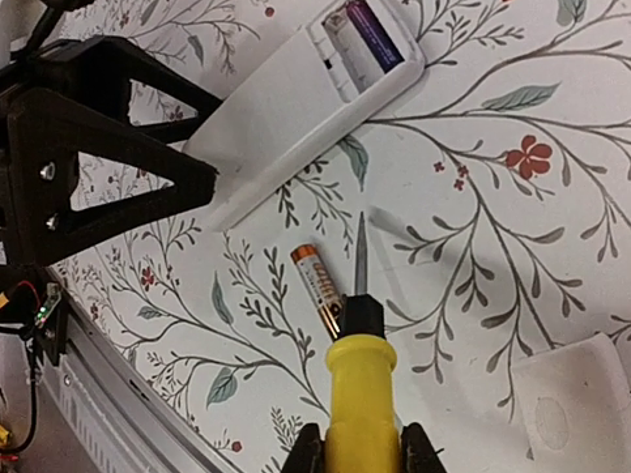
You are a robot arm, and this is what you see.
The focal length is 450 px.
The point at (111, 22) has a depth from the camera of thirty-six centimetres.
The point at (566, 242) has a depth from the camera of thirteen centimetres.
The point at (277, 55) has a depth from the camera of eighteen centimetres.
